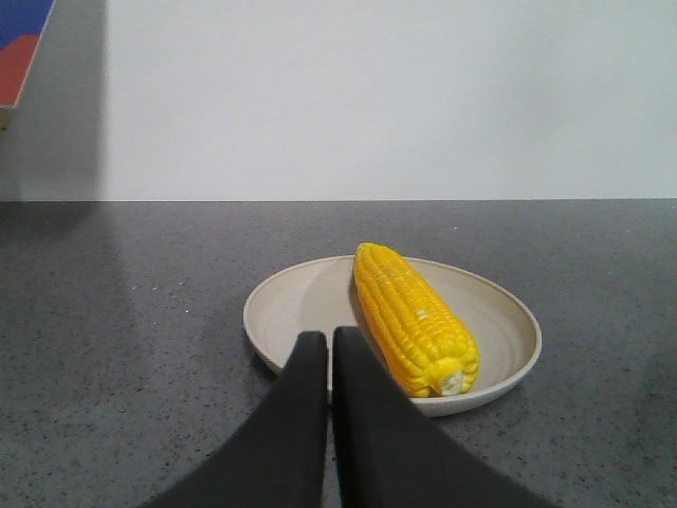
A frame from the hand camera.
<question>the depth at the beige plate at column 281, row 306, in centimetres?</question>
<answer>38.0</answer>
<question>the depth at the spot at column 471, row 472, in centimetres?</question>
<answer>6.4</answer>
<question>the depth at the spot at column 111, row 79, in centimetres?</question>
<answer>63.1</answer>
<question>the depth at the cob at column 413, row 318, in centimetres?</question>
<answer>30.1</answer>
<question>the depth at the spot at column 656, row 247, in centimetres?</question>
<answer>55.5</answer>
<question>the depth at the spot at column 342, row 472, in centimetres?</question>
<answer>8.7</answer>
